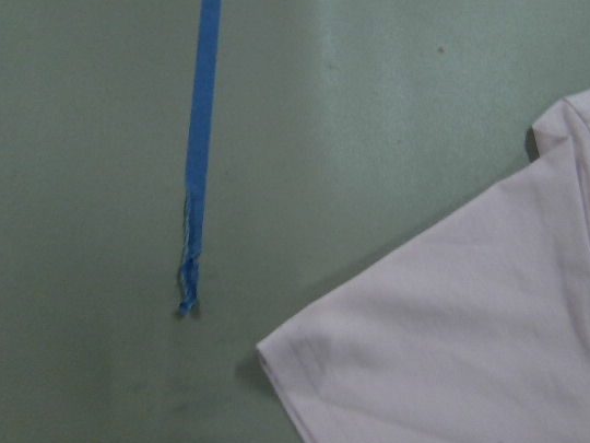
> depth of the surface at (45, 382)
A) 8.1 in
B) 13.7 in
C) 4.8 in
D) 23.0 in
A) 8.1 in
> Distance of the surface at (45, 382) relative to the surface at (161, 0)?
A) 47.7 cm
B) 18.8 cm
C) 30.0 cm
B) 18.8 cm
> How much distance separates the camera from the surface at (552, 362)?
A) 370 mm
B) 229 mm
B) 229 mm
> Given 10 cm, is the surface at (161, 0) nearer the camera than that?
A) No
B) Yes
A) No
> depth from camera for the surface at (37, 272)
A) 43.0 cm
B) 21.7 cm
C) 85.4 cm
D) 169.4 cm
B) 21.7 cm
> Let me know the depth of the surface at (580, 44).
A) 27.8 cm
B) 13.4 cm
A) 27.8 cm
